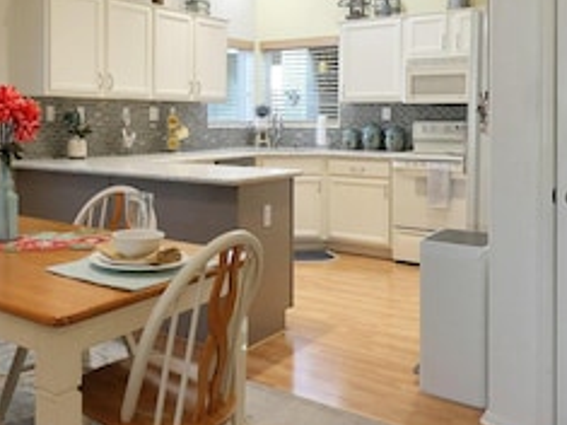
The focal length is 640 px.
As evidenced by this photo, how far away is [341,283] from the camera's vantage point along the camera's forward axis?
16.5 ft

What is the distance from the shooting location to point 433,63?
5.62m

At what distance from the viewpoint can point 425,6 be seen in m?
5.84

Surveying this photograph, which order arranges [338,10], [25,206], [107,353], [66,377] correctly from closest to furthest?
1. [66,377]
2. [107,353]
3. [25,206]
4. [338,10]

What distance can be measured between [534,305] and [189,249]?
134 centimetres

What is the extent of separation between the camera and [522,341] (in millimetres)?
2795

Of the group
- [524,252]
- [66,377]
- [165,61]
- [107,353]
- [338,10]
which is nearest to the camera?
[66,377]

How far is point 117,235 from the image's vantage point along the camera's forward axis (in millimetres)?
1872

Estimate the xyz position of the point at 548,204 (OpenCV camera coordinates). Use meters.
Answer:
(0.93, -0.06, 2.69)

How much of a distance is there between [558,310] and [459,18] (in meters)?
3.40

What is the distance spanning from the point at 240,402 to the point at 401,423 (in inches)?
37.7

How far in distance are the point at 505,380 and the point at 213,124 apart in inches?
158

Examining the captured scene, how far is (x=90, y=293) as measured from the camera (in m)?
1.64

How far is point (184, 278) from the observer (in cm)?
149

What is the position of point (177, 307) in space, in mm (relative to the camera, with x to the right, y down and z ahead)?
(-285, 237, 1667)

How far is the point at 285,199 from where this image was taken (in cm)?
378

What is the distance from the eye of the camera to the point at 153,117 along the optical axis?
211 inches

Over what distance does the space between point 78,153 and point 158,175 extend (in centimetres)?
121

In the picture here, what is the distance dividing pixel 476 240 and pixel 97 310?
2140 mm

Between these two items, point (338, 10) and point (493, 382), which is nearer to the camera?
point (493, 382)

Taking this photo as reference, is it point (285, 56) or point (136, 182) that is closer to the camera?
point (136, 182)

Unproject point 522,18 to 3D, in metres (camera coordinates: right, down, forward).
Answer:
(0.86, -0.75, 2.61)
